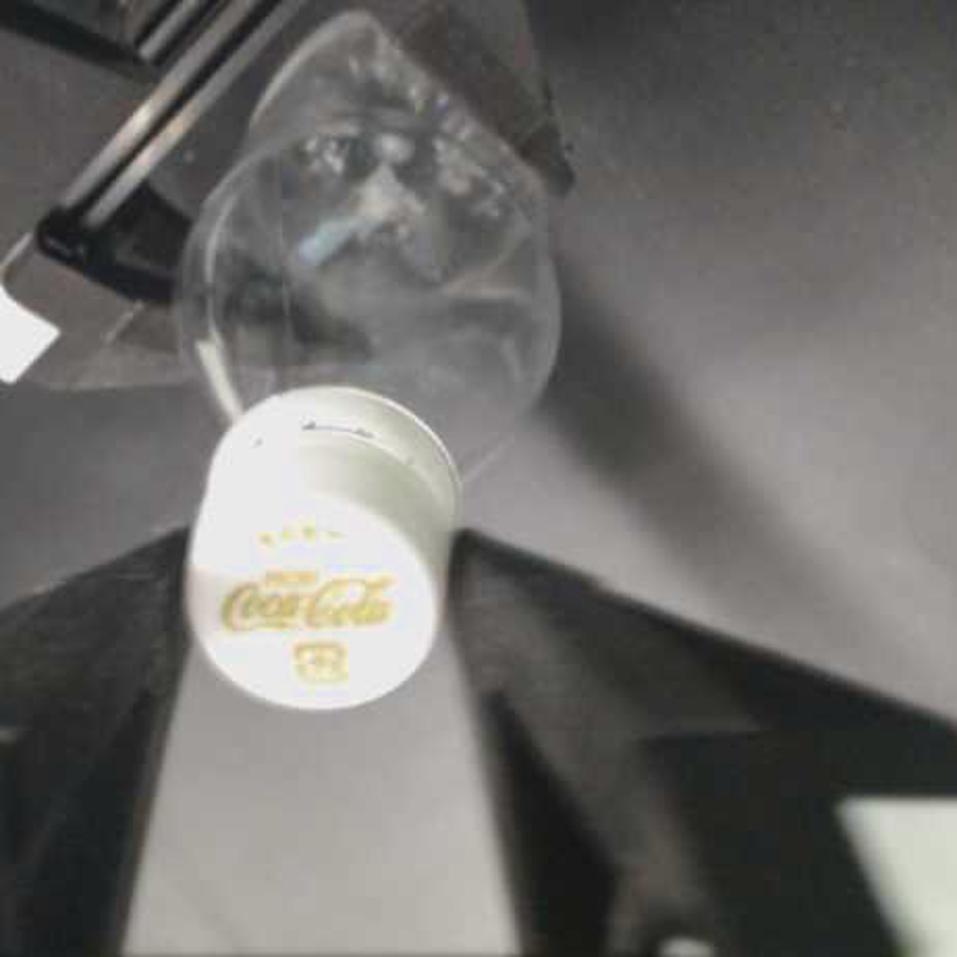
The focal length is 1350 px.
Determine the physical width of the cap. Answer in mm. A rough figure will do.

28 millimeters wide.

